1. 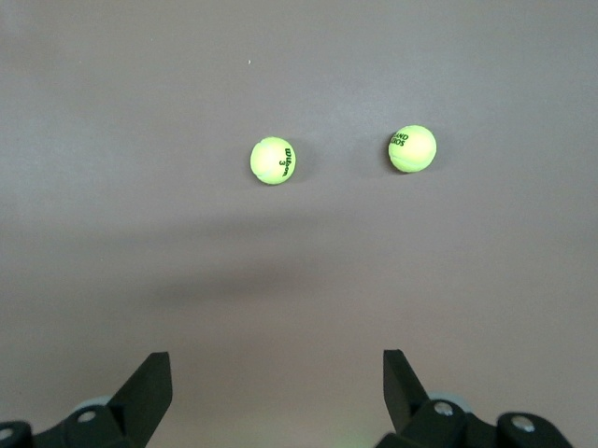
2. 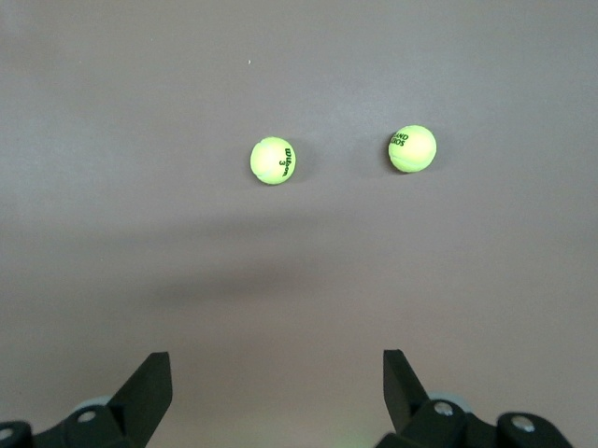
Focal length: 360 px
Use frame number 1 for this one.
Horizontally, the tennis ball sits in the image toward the right.
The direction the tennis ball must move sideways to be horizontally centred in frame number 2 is left.
